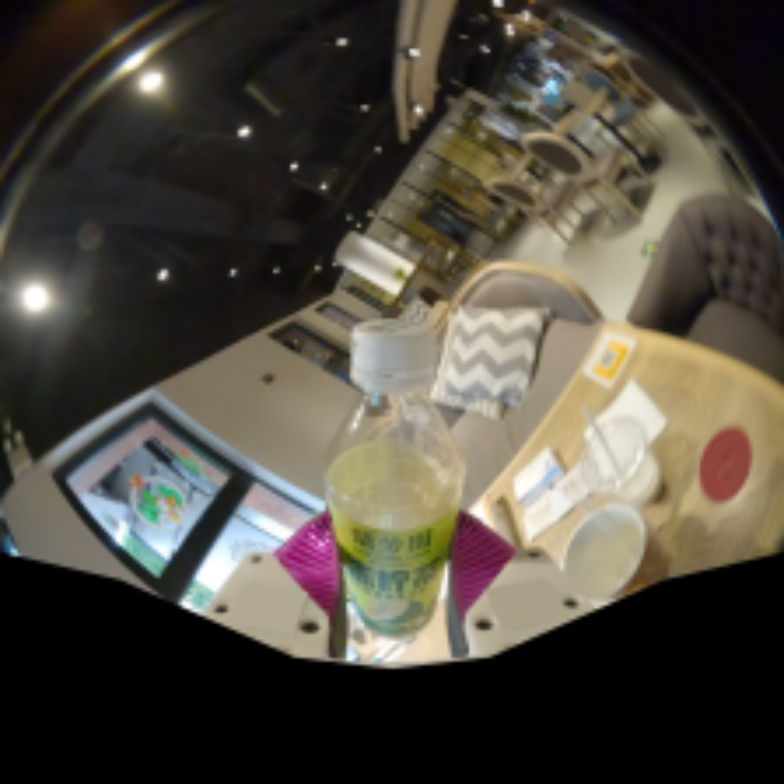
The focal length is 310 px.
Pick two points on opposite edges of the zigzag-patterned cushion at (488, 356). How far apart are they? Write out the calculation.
Real size ≈ 44.4 cm
Edge pixels: (475, 410), (500, 308)
Size in pixels = sqrt((500 - 475)^2 + (410 - 308)^2) = 105 px
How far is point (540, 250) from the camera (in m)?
3.015
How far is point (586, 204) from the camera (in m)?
2.277
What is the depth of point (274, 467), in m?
2.009
